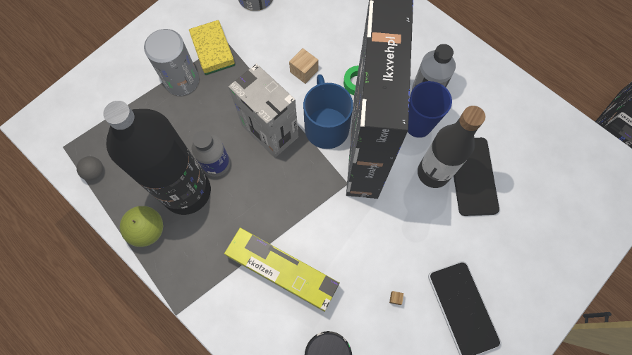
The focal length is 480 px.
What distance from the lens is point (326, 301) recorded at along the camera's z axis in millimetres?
751

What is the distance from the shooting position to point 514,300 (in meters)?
0.789

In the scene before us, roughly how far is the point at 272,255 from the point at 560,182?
526 millimetres

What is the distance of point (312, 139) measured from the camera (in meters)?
0.858

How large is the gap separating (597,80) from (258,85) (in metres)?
1.719

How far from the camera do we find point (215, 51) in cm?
90.8

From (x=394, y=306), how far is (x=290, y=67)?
0.471m

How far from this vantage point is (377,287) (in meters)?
0.796

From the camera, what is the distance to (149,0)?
6.746 ft

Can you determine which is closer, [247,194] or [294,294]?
[294,294]

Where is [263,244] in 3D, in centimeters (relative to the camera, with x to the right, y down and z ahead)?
(-8.6, 11.0, 77.9)

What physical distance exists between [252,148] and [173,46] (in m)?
0.219

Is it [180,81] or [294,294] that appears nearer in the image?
[294,294]

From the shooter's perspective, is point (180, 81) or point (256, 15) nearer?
point (180, 81)

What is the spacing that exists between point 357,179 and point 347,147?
0.438 feet

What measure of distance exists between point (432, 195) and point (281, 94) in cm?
32.3

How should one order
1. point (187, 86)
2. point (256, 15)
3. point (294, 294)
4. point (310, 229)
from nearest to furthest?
point (294, 294) < point (310, 229) < point (187, 86) < point (256, 15)

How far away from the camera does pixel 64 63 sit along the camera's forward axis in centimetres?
195.7

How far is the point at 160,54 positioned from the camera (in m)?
0.795

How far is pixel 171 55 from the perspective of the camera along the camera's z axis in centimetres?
79.4

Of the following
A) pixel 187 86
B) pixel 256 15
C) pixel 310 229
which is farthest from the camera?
pixel 256 15

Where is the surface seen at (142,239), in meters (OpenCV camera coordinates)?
(-0.278, 0.100, 0.770)

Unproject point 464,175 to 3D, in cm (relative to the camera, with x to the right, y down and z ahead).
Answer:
(26.4, -0.4, 85.0)
